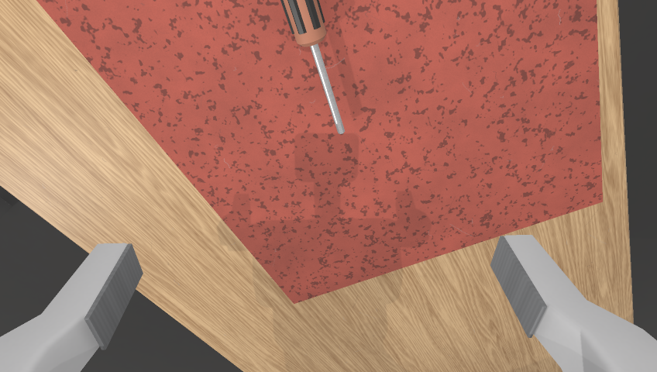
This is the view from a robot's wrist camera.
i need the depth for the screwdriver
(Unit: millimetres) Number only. 252
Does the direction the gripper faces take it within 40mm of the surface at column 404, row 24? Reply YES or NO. NO
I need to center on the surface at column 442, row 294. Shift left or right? right
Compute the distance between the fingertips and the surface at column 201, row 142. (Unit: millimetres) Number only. 246
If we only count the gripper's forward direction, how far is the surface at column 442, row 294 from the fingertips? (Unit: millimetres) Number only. 223
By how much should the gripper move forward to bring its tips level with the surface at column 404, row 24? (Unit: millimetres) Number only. 211
